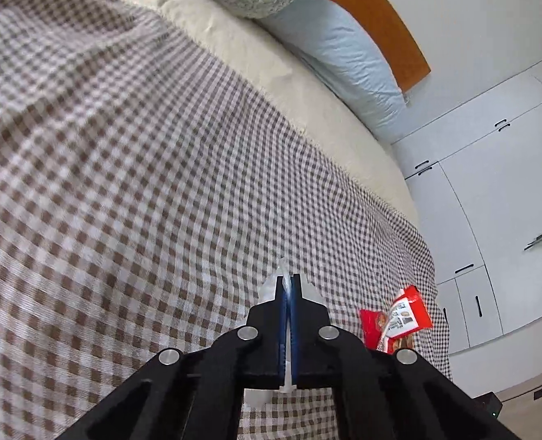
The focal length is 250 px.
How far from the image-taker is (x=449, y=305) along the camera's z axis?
1078 millimetres

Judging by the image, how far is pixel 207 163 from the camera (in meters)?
0.239

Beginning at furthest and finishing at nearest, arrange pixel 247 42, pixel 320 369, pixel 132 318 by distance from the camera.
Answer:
1. pixel 247 42
2. pixel 132 318
3. pixel 320 369

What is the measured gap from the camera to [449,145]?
4.773ft

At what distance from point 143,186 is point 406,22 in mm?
1807

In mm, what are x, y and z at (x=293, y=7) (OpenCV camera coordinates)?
(61, -695, 606)

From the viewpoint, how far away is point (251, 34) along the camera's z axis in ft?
1.789

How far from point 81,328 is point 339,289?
0.969ft

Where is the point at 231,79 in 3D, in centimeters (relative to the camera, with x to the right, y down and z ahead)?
(-6.3, -21.3, 34.0)

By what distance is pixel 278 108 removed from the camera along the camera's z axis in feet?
1.375

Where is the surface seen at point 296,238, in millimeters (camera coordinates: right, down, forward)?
(30, 22, 299)

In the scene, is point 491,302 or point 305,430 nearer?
point 305,430

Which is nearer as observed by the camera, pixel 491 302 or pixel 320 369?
pixel 320 369

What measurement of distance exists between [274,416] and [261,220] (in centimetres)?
19.4

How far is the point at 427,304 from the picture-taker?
1.996 ft

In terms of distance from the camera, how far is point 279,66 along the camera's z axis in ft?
1.854

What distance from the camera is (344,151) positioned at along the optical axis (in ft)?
1.956

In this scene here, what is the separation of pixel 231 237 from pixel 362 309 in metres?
0.230

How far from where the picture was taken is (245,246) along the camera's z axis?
234mm

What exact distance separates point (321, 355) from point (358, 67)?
0.975m

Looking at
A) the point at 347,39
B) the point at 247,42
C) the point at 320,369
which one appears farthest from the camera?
the point at 347,39

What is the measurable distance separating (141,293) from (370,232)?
1.416ft

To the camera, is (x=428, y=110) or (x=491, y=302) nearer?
(x=491, y=302)
